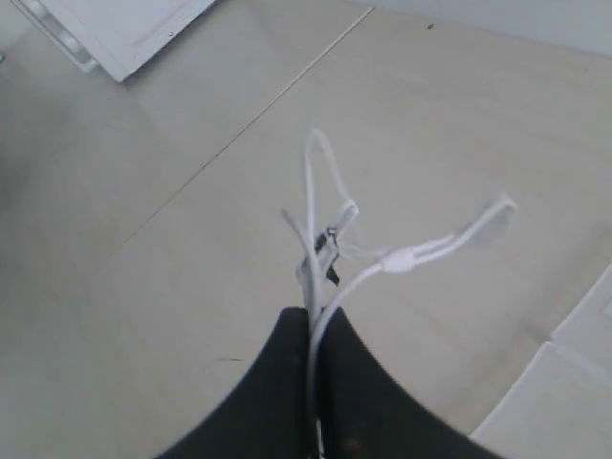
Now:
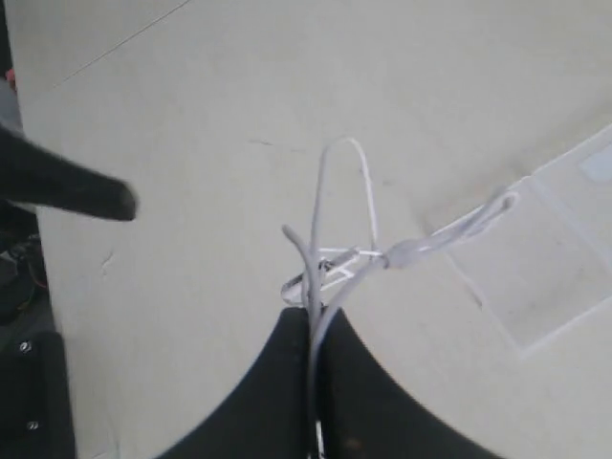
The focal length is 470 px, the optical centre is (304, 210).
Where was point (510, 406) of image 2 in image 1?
out of view
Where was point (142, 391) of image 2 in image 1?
out of view
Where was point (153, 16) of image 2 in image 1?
[115, 240]
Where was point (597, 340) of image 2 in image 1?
out of view
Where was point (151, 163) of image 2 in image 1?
[114, 408]
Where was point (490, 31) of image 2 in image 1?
[446, 173]
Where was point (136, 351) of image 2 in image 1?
out of view
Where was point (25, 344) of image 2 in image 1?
out of view
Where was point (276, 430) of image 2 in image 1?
on the gripper
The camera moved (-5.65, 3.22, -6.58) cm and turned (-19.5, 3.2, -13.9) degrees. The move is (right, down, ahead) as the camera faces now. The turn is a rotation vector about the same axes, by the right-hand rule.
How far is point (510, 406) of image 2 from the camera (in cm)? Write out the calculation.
In image 1: out of view, so can't triangulate
Estimated depth ≈ 34.0 cm
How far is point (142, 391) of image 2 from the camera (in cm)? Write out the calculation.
In image 1: out of view, so can't triangulate
Estimated depth ≈ 43.4 cm
